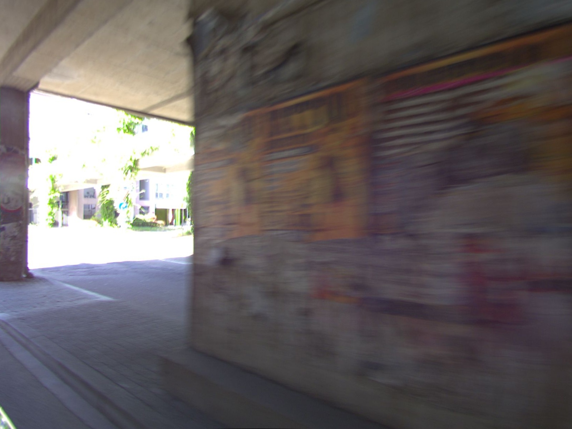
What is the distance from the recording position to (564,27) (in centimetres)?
148

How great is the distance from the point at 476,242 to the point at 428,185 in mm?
333

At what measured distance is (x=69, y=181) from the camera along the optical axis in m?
32.1

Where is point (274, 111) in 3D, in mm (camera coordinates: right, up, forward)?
(-86, 674, 2400)

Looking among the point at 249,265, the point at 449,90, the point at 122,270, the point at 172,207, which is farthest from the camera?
the point at 172,207

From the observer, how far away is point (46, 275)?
9135 millimetres

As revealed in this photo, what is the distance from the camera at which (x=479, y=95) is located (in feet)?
5.41

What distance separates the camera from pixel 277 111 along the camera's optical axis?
2339mm

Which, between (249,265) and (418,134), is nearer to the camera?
(418,134)

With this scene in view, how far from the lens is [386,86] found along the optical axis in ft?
6.21

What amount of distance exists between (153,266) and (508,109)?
11.3 meters

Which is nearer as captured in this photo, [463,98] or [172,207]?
[463,98]

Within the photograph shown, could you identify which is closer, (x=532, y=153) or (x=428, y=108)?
(x=532, y=153)

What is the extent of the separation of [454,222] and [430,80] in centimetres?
67

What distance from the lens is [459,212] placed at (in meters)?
1.71

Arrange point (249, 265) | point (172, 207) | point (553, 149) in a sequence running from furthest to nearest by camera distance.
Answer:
point (172, 207)
point (249, 265)
point (553, 149)

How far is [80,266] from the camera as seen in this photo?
10.9 meters

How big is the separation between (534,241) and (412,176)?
0.57 metres

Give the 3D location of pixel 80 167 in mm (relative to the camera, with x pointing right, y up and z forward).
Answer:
(-16257, 3601, 26991)

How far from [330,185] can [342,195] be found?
0.09m

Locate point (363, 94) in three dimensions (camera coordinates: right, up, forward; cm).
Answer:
(41, 63, 196)

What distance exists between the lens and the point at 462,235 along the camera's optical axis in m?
1.70

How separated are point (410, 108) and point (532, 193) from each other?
0.65 metres
